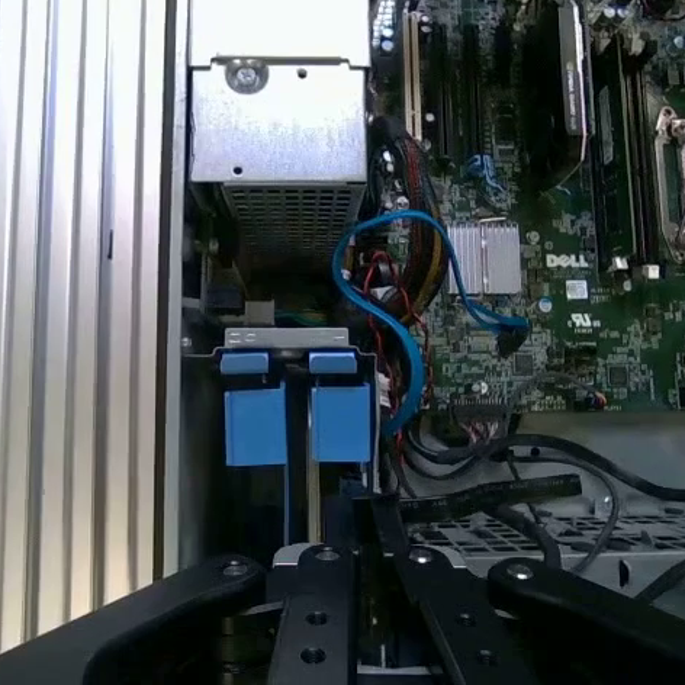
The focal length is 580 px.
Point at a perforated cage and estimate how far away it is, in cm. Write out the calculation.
Position in the image: (283, 221)
Opposite edges: (238, 224), (349, 224)
Size in the image = 349 − 238 = 111 px
Real size ≈ 4.6 cm
Distance = focal length × real size / size in the image = 580 × 4.6 / 111 = 24.0 cm
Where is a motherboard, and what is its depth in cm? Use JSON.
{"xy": [645, 282], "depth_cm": 35.2}
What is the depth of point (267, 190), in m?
0.21
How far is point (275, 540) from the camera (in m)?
0.32
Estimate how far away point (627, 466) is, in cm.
35.0
